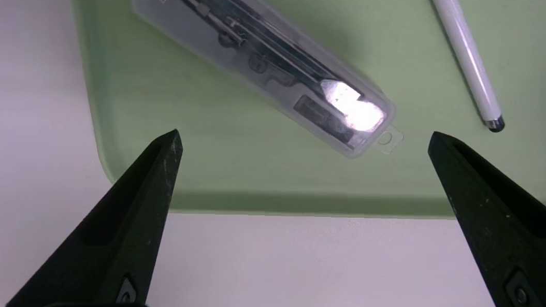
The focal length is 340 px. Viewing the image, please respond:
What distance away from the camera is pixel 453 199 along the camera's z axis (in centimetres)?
10.6

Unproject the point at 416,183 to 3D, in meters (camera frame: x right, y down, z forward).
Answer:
(0.085, 0.018, 0.196)

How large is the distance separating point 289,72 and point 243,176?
6.7 cm

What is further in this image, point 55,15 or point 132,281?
point 55,15

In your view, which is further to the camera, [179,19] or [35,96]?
[35,96]

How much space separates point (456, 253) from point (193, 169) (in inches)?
7.29

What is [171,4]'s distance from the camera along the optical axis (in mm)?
135

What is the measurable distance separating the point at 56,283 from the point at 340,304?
218 millimetres

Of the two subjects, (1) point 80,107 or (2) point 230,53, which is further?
(1) point 80,107

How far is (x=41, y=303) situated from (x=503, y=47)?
20.3 centimetres

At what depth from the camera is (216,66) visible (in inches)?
5.87

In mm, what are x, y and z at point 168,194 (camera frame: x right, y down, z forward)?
(-34, 13, 108)

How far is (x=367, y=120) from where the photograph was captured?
162 millimetres

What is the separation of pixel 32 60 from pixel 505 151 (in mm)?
253

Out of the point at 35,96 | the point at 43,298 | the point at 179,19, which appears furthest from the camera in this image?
the point at 35,96

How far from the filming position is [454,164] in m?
0.104

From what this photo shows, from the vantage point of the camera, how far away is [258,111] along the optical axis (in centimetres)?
17.1

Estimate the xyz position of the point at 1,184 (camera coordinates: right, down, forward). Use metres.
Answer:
(-0.149, 0.017, 0.185)

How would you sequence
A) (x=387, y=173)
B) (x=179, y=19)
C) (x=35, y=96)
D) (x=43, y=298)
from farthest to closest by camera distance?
(x=387, y=173) > (x=35, y=96) > (x=179, y=19) > (x=43, y=298)

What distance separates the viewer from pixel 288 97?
0.156m

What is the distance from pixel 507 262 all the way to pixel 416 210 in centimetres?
12.4

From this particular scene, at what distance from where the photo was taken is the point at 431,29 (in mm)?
156

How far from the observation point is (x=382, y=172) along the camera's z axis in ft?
0.628
